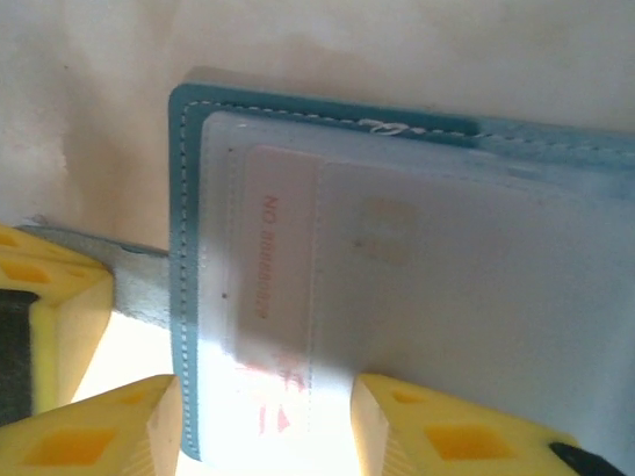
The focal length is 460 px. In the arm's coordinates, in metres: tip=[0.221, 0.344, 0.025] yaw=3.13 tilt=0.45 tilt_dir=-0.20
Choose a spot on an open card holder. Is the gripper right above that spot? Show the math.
Open card holder: at (186, 231)
Going straight down, the gripper lands at: (281, 377)
Error right in the picture ≈ -0.024 m
Error up in the picture ≈ 0.029 m
Picture right, in the arm's axes = (cos(yaw), sin(yaw)) = (cos(3.13), sin(3.13)) = (-1.000, 0.012)
Picture up, in the arm's axes = (-sin(yaw), cos(yaw)) = (-0.012, -1.000)
Move = error right · picture right + error up · picture up = -0.024 · (-1.000, 0.012) + 0.029 · (-0.012, -1.000) = (0.024, -0.029) m
Target = tip + move = (0.221, 0.344) + (0.024, -0.029) = (0.245, 0.315) m
Distance to move = √(0.024² + (-0.029)²) = 0.038 m
Lined up (within 0.02 m)? 0.038 ≥ 0.02, so no
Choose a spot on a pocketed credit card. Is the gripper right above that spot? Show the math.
Pocketed credit card: at (452, 287)
Going straight down, the gripper lands at: (281, 377)
Error right in the picture ≈ 0.031 m
Error up in the picture ≈ 0.028 m
Picture right, in the arm's axes = (cos(yaw), sin(yaw)) = (cos(3.13), sin(3.13)) = (-1.000, 0.012)
Picture up, in the arm's axes = (-sin(yaw), cos(yaw)) = (-0.012, -1.000)
Move = error right · picture right + error up · picture up = 0.031 · (-1.000, 0.012) + 0.028 · (-0.012, -1.000) = (-0.031, -0.028) m
Target = tip + move = (0.221, 0.344) + (-0.031, -0.028) = (0.190, 0.316) m
Distance to move = √((-0.031)² + (-0.028)²) = 0.042 m
Lined up (within 0.02 m)? 0.042 ≥ 0.02, so no
